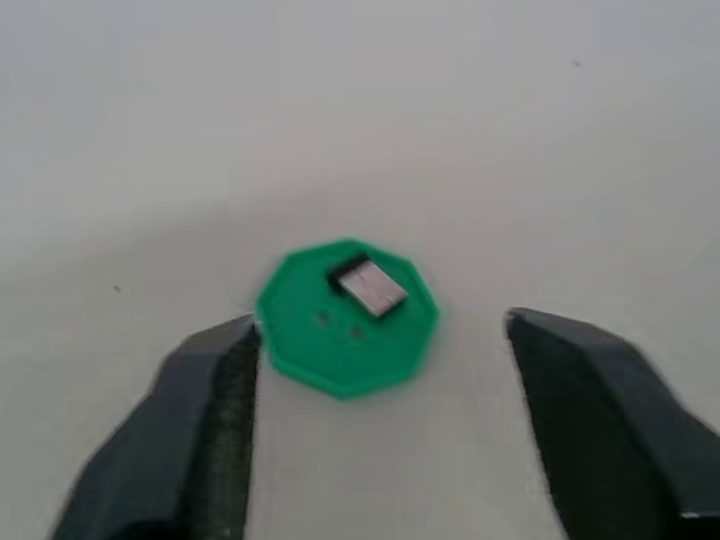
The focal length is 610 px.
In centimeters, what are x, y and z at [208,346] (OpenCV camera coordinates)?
(-1.9, 1.0, 7.8)

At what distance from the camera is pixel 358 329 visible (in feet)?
0.503

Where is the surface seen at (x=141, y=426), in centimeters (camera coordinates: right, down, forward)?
(-2.3, 1.7, 6.3)

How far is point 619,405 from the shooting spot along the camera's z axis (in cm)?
6.6

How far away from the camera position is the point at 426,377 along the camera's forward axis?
0.482 feet

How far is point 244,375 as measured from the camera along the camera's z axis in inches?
3.22

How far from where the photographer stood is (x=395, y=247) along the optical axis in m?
0.175

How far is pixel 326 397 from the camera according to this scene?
0.142m

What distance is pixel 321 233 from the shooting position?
176mm

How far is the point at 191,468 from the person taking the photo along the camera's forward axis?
0.059 metres

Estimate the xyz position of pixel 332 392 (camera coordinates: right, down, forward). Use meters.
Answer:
(-0.006, 0.029, 0.142)

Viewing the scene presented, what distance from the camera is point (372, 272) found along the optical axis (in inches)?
6.39
